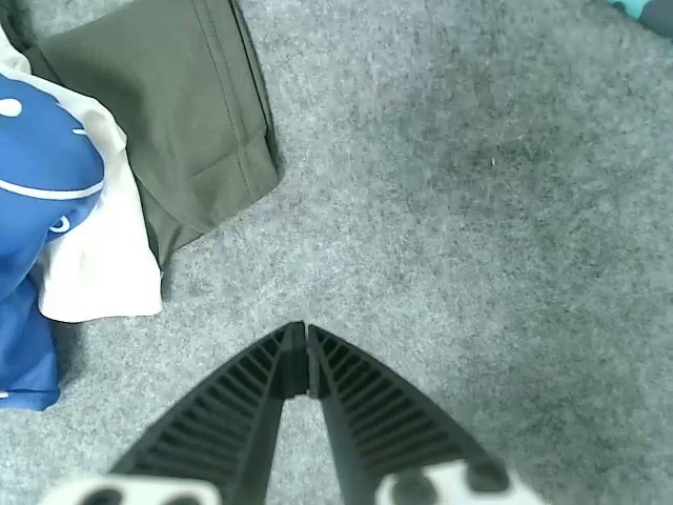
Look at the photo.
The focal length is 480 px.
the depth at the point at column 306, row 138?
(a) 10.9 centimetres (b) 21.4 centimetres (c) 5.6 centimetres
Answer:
b
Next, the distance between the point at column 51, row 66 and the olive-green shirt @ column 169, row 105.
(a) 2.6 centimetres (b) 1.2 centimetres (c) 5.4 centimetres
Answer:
c
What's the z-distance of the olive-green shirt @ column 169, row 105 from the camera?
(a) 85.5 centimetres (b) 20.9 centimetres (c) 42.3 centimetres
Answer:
b
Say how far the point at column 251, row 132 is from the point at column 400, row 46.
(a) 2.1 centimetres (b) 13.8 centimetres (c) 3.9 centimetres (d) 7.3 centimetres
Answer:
d
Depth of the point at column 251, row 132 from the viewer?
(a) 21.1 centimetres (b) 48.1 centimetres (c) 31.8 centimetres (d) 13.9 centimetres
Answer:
a
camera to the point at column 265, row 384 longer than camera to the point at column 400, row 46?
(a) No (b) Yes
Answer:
a
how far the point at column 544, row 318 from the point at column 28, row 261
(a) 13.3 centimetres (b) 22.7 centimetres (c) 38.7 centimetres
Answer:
b
